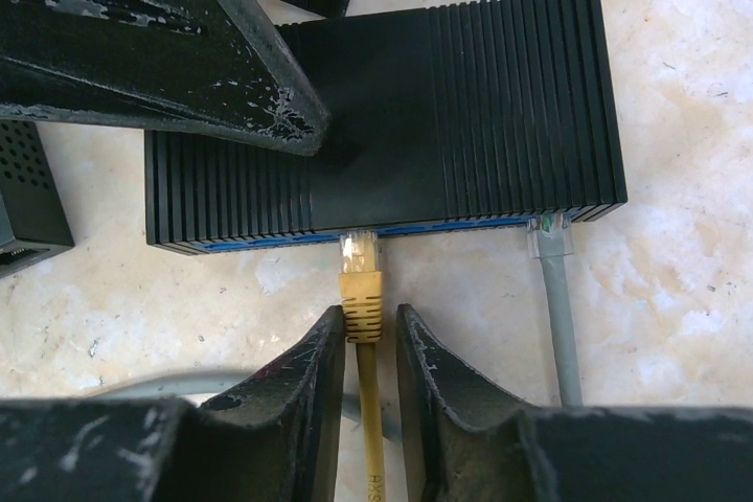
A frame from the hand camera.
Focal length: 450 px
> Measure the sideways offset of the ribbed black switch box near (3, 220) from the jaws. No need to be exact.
left by 12 centimetres
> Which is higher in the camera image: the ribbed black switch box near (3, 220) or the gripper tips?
the ribbed black switch box near (3, 220)
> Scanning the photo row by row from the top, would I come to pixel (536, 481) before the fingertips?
no
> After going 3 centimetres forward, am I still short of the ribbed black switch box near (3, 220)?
no
